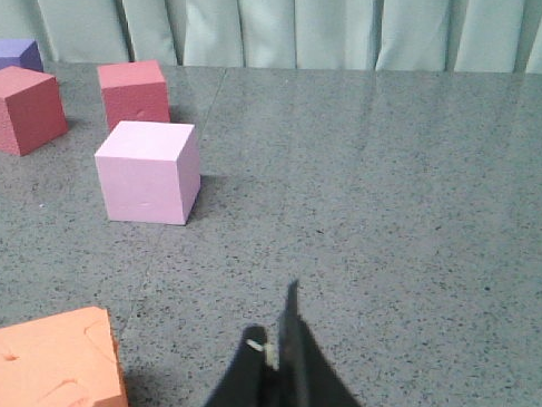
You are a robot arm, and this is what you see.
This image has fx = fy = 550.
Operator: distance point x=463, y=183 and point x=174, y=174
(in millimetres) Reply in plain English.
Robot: Best guess: 256 mm.
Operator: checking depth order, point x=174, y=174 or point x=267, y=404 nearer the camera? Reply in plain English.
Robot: Point x=267, y=404, I think.
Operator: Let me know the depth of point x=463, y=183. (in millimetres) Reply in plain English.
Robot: I'd estimate 489 mm.
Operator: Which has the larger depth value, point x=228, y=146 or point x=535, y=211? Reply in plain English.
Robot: The farther one is point x=228, y=146.
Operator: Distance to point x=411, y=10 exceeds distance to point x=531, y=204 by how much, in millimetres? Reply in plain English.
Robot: About 211 mm further away.
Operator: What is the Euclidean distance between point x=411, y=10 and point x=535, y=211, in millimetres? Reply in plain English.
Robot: Around 327 mm.
